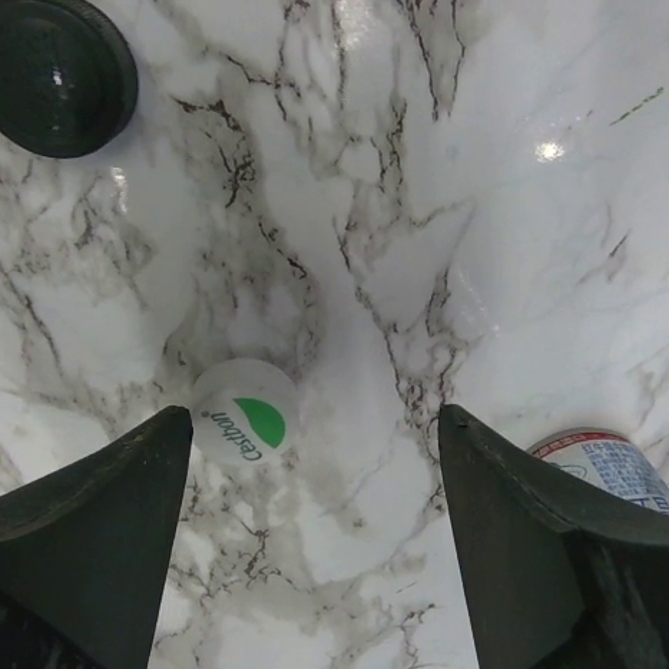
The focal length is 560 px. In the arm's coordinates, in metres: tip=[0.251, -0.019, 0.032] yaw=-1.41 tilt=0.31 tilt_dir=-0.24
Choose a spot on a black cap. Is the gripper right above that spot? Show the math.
Black cap: at (52, 68)
Spot straight below the gripper: (304, 370)
Offset right in the image ≈ -0.046 m
Offset up in the image ≈ 0.083 m
Image right, in the arm's axes = (cos(yaw), sin(yaw)) = (cos(-1.41), sin(-1.41)) = (0.160, -0.987)
Image up, in the arm's axes = (-sin(yaw), cos(yaw)) = (0.987, 0.160)
Move = offset right × image right + offset up × image up = -0.046 × (0.160, -0.987) + 0.083 × (0.987, 0.160) = (0.075, 0.059) m
Target = tip + move = (0.251, -0.019) + (0.075, 0.059) = (0.326, 0.040) m
Distance to move = √(0.075² + 0.059²) = 0.095 m
Lined up (within 0.02 m)? 0.095 ≥ 0.02, so no
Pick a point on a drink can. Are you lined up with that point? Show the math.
Drink can: at (599, 456)
Spot straight below the gripper: (304, 370)
Offset right in the image ≈ 0.094 m
Offset up in the image ≈ -0.033 m
Image right, in the arm's axes = (cos(yaw), sin(yaw)) = (cos(-1.41), sin(-1.41)) = (0.160, -0.987)
Image up, in the arm's axes = (-sin(yaw), cos(yaw)) = (0.987, 0.160)
Move = offset right × image right + offset up × image up = 0.094 × (0.160, -0.987) + (-0.033) × (0.987, 0.160) = (-0.018, -0.098) m
Target = tip + move = (0.251, -0.019) + (-0.018, -0.098) = (0.233, -0.117) m
Distance to move = √((-0.018)² + (-0.098)²) = 0.100 m
Lined up (within 0.02 m)? 0.100 ≥ 0.02, so no
